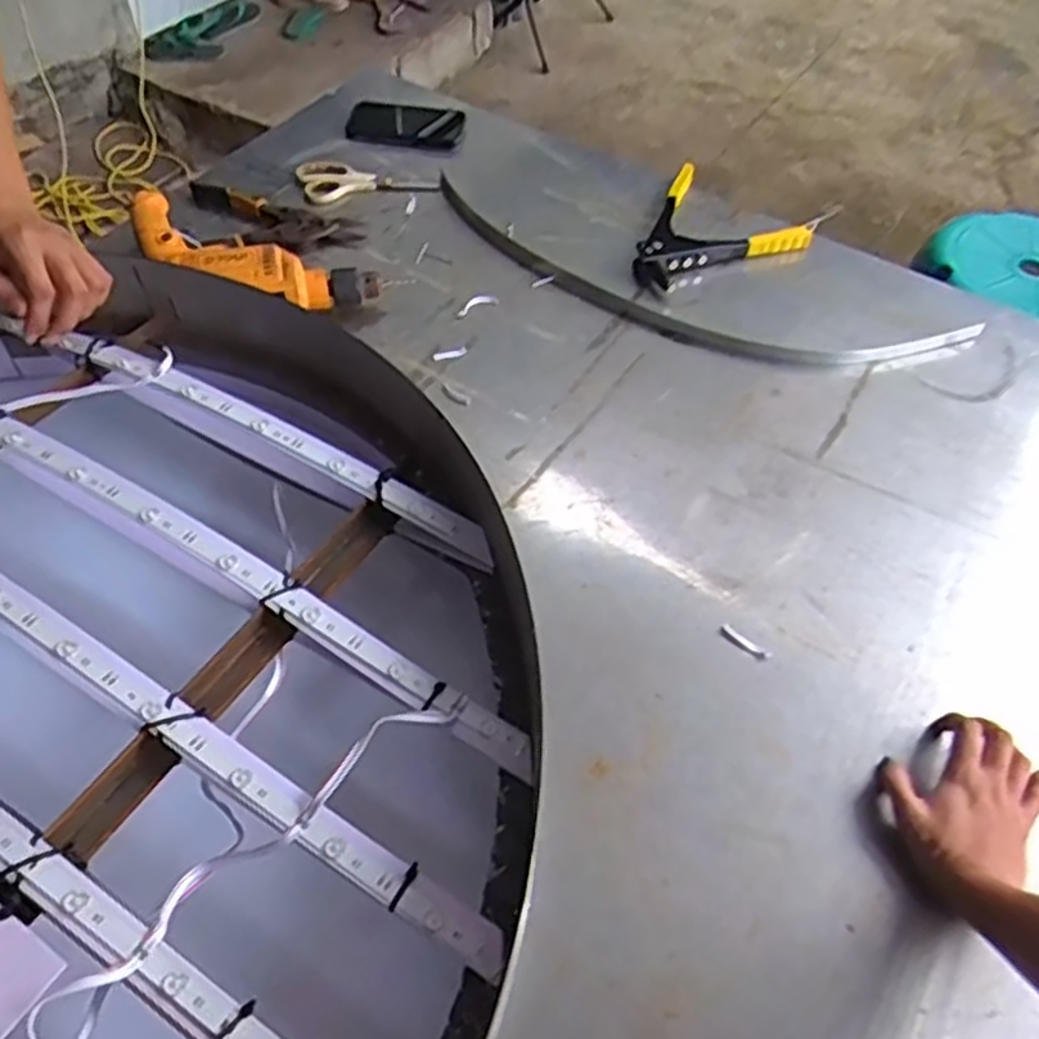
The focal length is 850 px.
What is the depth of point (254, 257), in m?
0.95
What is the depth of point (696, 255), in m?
1.08
